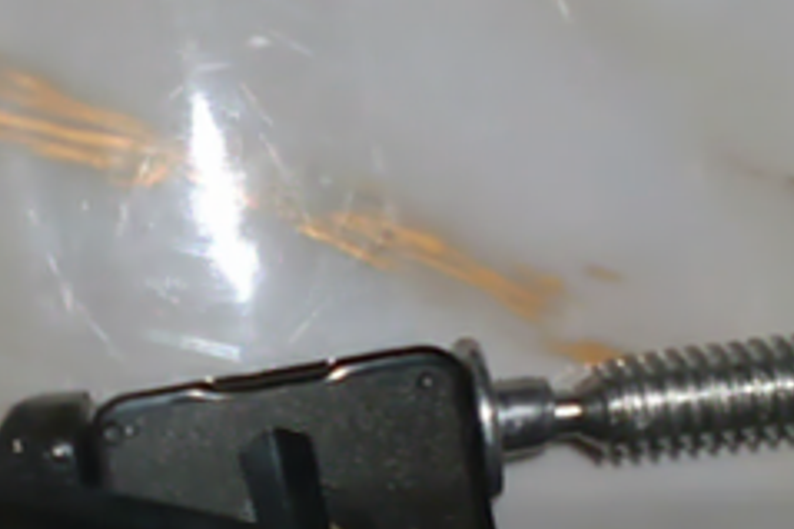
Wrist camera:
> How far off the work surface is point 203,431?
Its height is 25 millimeters.
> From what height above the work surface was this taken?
It's 240 millimeters up.
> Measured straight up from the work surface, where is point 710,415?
Its height is 15 millimeters.
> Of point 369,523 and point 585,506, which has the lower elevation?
Point 585,506 is lower.
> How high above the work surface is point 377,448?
It's 26 millimeters up.
